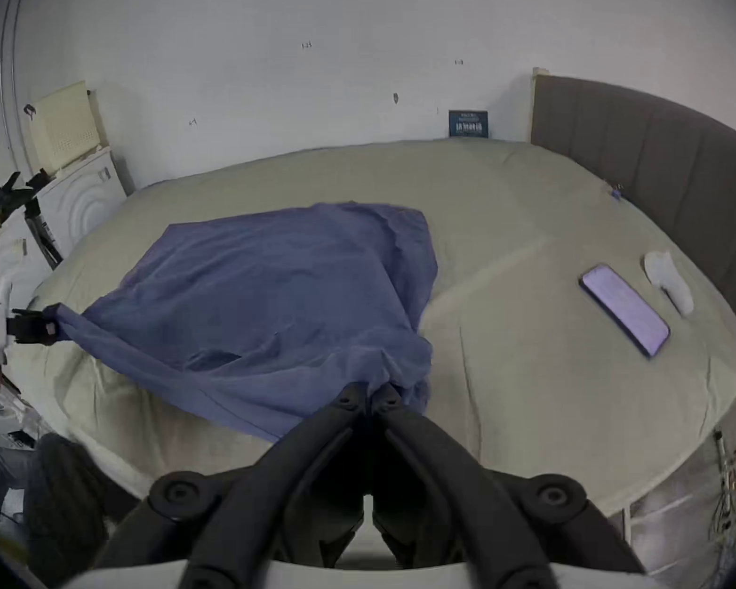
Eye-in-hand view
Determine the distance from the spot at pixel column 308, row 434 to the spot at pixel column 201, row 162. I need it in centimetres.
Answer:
The distance separating the spot at pixel column 308, row 434 and the spot at pixel column 201, row 162 is roughly 148.7 centimetres.
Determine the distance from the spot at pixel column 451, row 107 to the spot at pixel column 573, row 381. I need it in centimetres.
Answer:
The distance separating the spot at pixel column 451, row 107 and the spot at pixel column 573, row 381 is roughly 110.6 centimetres.
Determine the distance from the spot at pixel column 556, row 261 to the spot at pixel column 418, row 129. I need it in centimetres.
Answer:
The distance separating the spot at pixel column 556, row 261 and the spot at pixel column 418, row 129 is roughly 90.6 centimetres.
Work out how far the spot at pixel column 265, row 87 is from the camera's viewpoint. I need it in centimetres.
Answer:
The depth of the spot at pixel column 265, row 87 is 85.1 centimetres.
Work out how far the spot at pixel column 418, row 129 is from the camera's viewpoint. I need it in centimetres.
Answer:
Along the camera's viewing axis, the spot at pixel column 418, row 129 is 97.2 centimetres out.
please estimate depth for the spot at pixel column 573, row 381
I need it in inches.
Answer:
The estimated depth of the spot at pixel column 573, row 381 from the camera is 8.8 inches.
